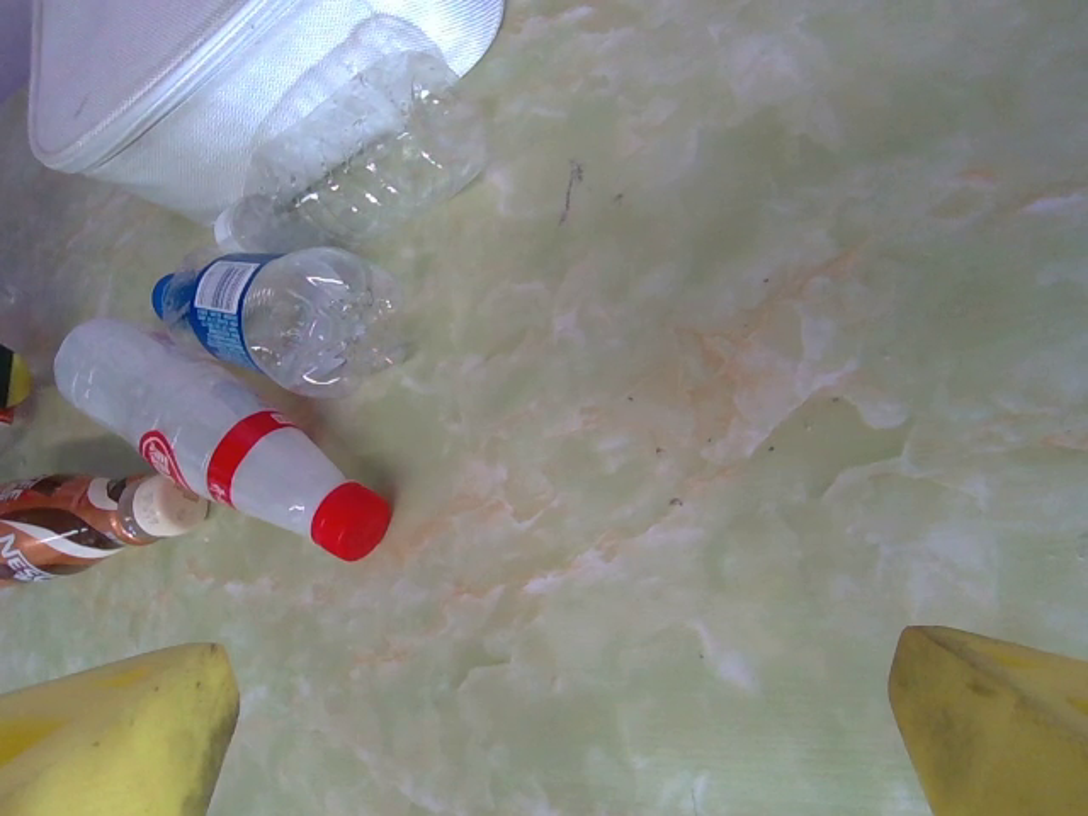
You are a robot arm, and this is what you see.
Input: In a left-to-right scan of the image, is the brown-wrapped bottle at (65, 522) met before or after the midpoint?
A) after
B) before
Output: B
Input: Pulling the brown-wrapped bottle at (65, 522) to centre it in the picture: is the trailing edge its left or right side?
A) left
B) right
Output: A
